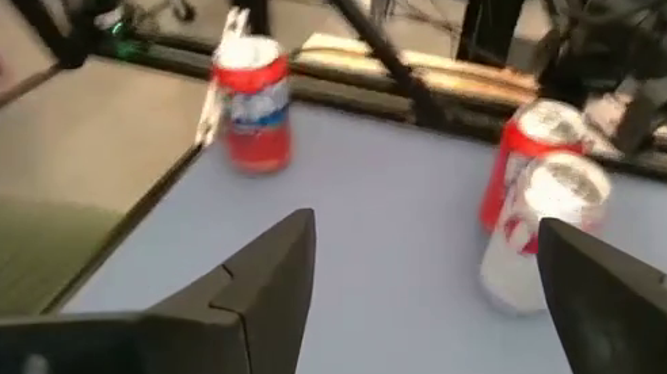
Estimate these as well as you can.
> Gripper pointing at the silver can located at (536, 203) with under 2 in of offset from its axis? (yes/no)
No.
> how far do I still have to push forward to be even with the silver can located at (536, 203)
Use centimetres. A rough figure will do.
About 17 cm.
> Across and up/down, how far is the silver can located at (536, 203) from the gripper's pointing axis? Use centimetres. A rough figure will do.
9 cm right and 7 cm down.
